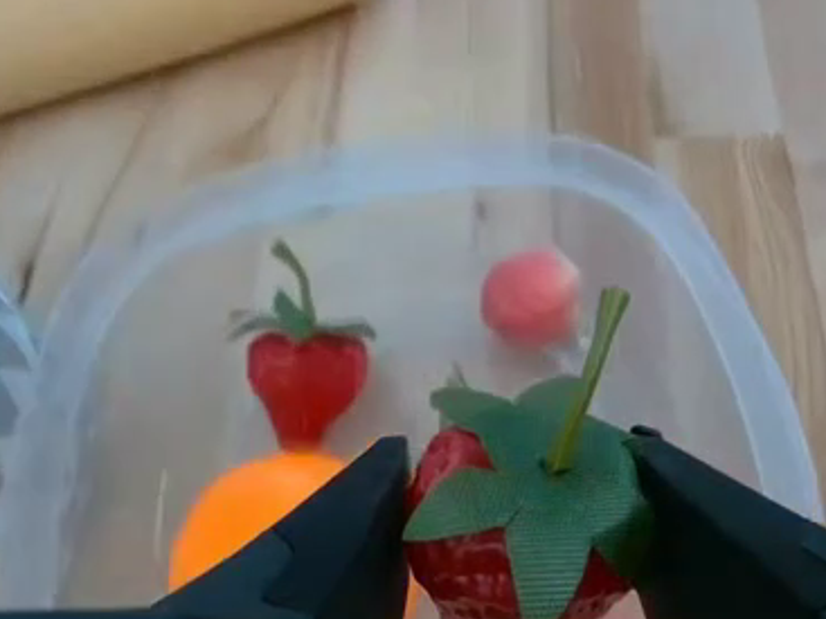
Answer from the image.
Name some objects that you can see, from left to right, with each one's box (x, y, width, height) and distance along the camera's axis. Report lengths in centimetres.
1. orange ball: [169, 452, 175, 140]; 15.2 cm
2. green object: [230, 241, 146, 101]; 19.0 cm
3. pink lychee: [482, 248, 96, 101]; 19.3 cm

